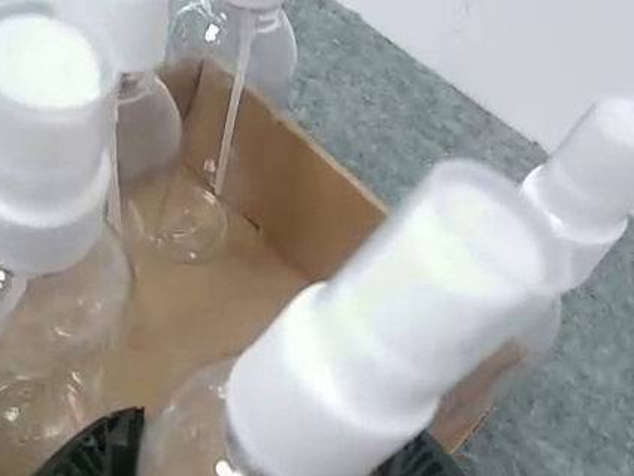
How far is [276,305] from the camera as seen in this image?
0.819 feet

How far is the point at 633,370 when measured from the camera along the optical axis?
0.299 metres

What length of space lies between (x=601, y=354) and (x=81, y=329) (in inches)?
9.65

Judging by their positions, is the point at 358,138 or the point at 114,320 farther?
the point at 358,138

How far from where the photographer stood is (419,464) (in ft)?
0.344

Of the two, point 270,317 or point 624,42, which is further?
point 624,42

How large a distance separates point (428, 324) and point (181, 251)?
0.192 metres

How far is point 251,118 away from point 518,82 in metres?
0.192

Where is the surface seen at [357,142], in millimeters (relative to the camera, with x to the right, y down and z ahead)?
(19, -45, 327)

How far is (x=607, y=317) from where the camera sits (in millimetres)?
315

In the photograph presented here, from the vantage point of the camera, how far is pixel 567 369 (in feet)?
0.939

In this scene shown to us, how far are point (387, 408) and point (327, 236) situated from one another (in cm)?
16.3

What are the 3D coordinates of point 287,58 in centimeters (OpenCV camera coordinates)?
(-0.9, -5.5, 21.3)

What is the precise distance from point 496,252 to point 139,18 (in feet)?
0.335

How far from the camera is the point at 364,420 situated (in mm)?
80

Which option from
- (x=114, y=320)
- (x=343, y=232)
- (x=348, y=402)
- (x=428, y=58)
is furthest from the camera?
(x=428, y=58)

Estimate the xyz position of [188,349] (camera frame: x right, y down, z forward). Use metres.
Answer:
(-0.044, 0.038, 0.228)

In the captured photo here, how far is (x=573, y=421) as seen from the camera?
270 millimetres

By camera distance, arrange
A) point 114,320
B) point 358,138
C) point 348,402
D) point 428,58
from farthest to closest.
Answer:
point 428,58, point 358,138, point 114,320, point 348,402

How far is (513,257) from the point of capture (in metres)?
0.067

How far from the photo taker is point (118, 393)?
0.697 ft

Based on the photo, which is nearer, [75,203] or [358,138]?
[75,203]

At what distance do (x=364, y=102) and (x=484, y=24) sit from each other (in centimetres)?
7.6
